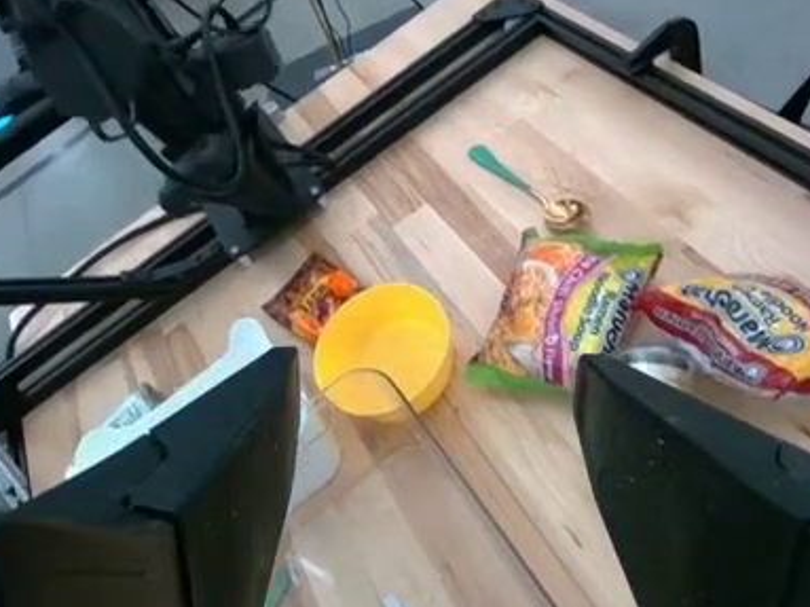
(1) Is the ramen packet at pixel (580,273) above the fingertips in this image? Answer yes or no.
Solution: Yes
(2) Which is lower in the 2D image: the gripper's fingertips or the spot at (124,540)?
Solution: The spot at (124,540)
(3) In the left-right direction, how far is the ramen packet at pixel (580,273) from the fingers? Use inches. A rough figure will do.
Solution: Right 6 inches
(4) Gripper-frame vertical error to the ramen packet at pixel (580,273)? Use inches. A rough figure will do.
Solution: Down 5 inches
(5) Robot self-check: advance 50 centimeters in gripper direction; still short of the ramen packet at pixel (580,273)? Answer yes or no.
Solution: No
